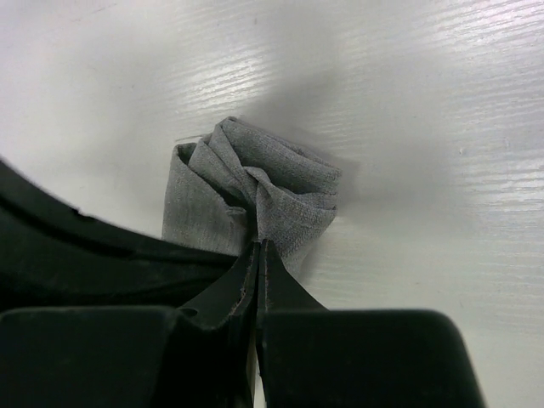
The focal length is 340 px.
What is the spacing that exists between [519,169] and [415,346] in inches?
5.78

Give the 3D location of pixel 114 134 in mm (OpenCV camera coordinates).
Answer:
(-103, -46, 216)

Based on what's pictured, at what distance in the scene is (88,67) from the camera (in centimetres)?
20.5

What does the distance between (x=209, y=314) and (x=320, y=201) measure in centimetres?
9.7

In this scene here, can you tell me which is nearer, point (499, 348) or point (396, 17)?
point (396, 17)

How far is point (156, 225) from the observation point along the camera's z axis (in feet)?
0.755

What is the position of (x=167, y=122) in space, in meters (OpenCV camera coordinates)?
(-0.063, -0.049, 0.198)

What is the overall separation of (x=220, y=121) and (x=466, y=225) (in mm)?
136

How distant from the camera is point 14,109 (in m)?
0.242

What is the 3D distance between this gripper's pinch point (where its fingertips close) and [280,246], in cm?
0.9

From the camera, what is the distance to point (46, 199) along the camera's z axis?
101mm

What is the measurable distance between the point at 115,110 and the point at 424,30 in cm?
17.7

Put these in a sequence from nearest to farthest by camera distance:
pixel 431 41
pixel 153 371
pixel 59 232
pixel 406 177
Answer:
pixel 153 371 < pixel 59 232 < pixel 431 41 < pixel 406 177

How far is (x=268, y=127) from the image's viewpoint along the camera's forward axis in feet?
0.579

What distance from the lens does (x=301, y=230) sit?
0.503 feet

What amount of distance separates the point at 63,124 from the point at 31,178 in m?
0.066

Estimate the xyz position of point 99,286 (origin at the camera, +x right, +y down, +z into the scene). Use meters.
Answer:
(-0.048, 0.022, 0.093)

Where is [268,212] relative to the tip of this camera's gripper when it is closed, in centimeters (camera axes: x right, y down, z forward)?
(0.3, -1.6, 0.3)

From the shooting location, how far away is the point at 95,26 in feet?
0.634

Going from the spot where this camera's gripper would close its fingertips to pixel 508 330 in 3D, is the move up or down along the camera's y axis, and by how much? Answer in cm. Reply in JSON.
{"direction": "down", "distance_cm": 4.3}

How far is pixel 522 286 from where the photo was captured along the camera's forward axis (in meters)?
0.158

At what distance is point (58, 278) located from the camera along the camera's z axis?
0.082 metres

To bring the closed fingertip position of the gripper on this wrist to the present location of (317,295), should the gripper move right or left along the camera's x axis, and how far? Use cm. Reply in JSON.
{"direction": "right", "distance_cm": 3.1}

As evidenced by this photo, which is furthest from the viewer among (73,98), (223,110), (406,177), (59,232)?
(73,98)

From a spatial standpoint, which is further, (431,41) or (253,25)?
(253,25)

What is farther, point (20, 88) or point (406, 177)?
point (20, 88)

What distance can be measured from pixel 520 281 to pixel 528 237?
0.023 m
